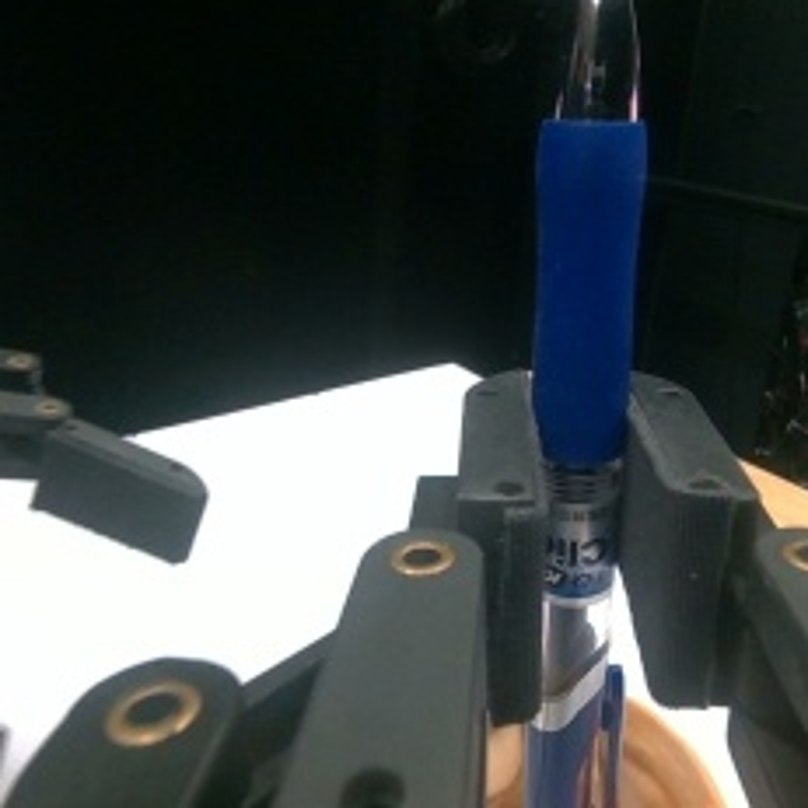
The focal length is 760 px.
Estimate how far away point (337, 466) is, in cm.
45.2
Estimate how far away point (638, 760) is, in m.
0.194
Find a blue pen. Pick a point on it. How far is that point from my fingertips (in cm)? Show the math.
Where the fingertips would meet: at (550, 432), depth ≈ 11.2 cm
Blue pen: at (589, 152), depth ≈ 8.3 cm
Forward = object depth − fingertip depth = 8.3 − 11.2 = -2.9 cm
Right of the fingertips ≈ 0.2 cm
Down from the fingertips ≈ -3.2 cm
Straight-line distance = √(forward² + right² + down²) = √((-2.9)² + 0.2² + (-3.2)²) = 4.3 cm
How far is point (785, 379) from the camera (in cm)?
185.5
